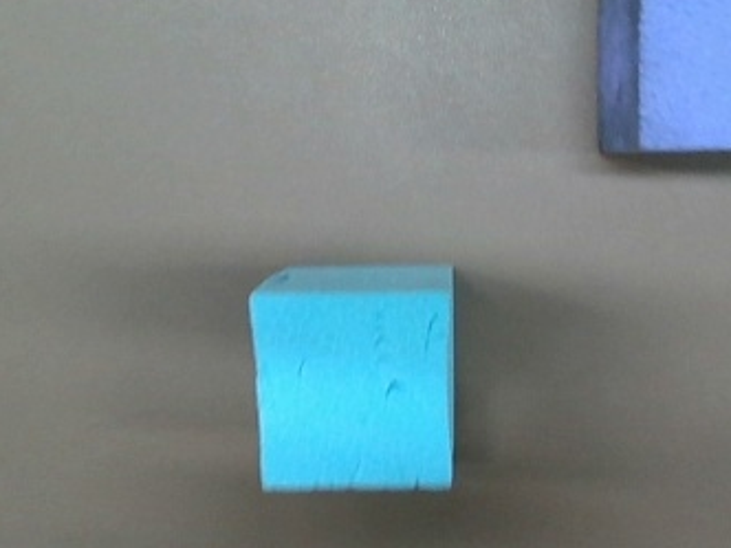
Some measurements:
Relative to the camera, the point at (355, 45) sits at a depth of 29.5cm.
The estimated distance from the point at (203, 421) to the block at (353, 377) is 9.2cm.
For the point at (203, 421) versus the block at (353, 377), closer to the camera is the block at (353, 377).
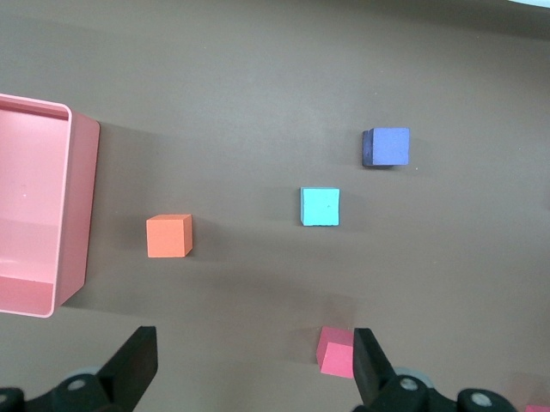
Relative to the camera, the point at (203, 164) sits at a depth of 58.5cm.
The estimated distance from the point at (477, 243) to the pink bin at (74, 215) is 70.2cm.
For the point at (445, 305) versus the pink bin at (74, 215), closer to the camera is the pink bin at (74, 215).
